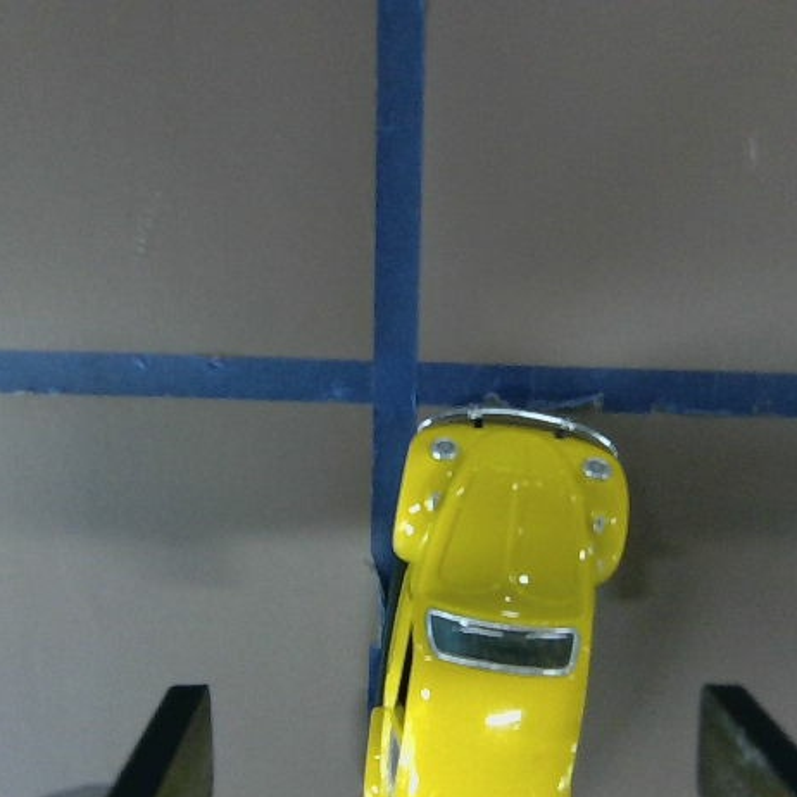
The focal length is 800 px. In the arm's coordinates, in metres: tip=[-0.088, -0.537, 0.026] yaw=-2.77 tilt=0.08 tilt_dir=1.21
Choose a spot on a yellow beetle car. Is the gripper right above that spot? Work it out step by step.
Yellow beetle car: pixel (504, 656)
Going straight down, the gripper lands at: (449, 704)
Offset right in the image ~ 0.010 m
Offset up in the image ~ 0.012 m
Image right, in the arm's axes = (cos(yaw), sin(yaw)) = (cos(-2.77), sin(-2.77)) = (-0.932, -0.363)
Image up, in the arm's axes = (-sin(yaw), cos(yaw)) = (0.363, -0.932)
Move = offset right * image right + offset up * image up = 0.010 * (-0.932, -0.363) + 0.012 * (0.363, -0.932) = (-0.005, -0.015) m
Target = tip + move = (-0.088, -0.537) + (-0.005, -0.015) = (-0.093, -0.552) m
Distance to move = sqrt((-0.005)**2 + (-0.015)**2) = 0.016 m
Lined up (within 0.02 m)? 0.016 < 0.02, so yes
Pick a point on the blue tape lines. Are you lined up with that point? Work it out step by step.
Blue tape lines: pixel (399, 207)
Going straight down, the gripper lands at: (449, 704)
Offset right in the image ~ -0.010 m
Offset up in the image ~ 0.099 m
Image right, in the arm's axes = (cos(yaw), sin(yaw)) = (cos(-2.77), sin(-2.77)) = (-0.932, -0.363)
Image up, in the arm's axes = (-sin(yaw), cos(yaw)) = (0.363, -0.932)
Move = offset right * image right + offset up * image up = -0.010 * (-0.932, -0.363) + 0.099 * (0.363, -0.932) = (0.045, -0.089) m
Target = tip + move = (-0.088, -0.537) + (0.045, -0.089) = (-0.043, -0.626) m
Distance to move = sqrt(0.045**2 + (-0.089)**2) = 0.100 m
Lined up (within 0.02 m)? 0.100 >= 0.02, so no
